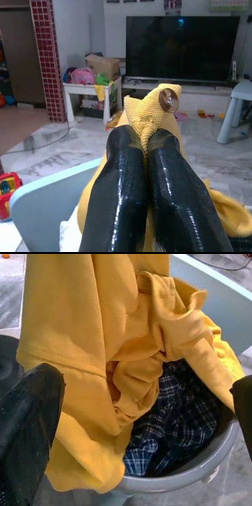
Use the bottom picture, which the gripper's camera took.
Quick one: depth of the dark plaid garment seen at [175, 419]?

approx. 37.5 centimeters

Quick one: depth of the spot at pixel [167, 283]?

approx. 24.7 centimeters

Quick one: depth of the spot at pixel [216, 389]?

approx. 32.0 centimeters

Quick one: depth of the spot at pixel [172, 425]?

approx. 36.9 centimeters

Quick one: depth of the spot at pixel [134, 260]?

approx. 22.7 centimeters

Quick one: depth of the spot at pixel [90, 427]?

approx. 28.0 centimeters

